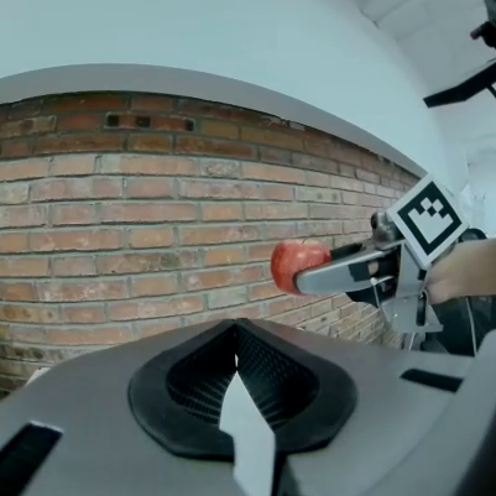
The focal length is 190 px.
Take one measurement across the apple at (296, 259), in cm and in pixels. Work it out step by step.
Physical size ≈ 6.6 cm
Edges: (276, 283), (312, 242)
Apparent size = √((312 - 276)² + (283 - 242)²) = 55 px
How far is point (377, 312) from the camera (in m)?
0.828
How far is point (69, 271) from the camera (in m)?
0.342
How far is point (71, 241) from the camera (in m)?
0.343
